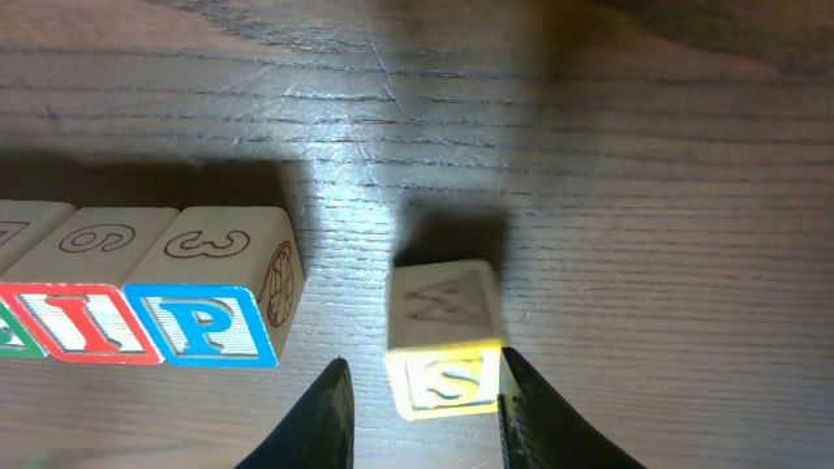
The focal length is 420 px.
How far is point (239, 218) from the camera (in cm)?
11.0
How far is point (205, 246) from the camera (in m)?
0.102
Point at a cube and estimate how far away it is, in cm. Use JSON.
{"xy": [445, 301], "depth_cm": 11.0}
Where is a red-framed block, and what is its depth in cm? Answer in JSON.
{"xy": [82, 323], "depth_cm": 10.1}
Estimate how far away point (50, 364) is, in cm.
16.6
